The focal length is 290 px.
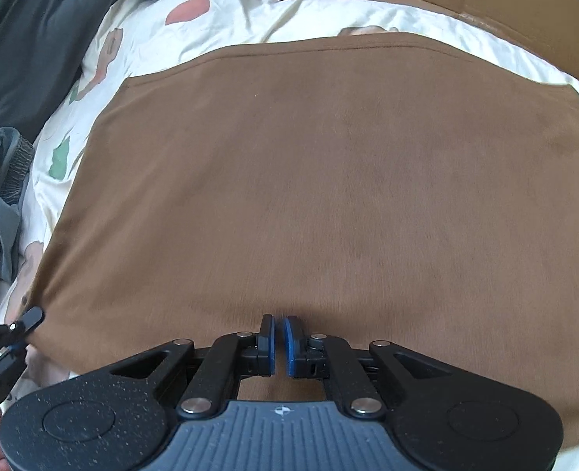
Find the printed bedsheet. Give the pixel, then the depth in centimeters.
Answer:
(248, 19), 31.5 centimeters

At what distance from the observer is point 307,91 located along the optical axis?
22.4 cm

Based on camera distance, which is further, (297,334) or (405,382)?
(297,334)

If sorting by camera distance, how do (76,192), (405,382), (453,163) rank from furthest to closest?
(76,192) > (453,163) > (405,382)

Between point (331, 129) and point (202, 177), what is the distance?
10.5 cm

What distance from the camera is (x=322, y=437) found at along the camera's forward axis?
45 millimetres

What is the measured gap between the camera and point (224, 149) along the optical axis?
0.726 ft

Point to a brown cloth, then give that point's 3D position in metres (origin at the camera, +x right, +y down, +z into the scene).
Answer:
(346, 175), at (0.038, -0.040, 0.189)

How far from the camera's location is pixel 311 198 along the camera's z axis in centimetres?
18.8

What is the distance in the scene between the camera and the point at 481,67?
0.196m

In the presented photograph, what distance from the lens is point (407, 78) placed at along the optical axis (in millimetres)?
206

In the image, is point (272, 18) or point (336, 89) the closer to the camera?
point (336, 89)

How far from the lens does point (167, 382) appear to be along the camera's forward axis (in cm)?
6.3

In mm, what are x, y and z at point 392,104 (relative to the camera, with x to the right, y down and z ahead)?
(80, -103, 201)

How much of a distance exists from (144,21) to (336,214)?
0.440 meters

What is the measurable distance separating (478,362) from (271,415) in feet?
0.455

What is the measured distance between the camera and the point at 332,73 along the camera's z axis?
226mm

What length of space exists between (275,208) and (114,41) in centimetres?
45.4

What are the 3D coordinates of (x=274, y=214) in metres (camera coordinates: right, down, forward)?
(-0.010, -0.014, 0.190)
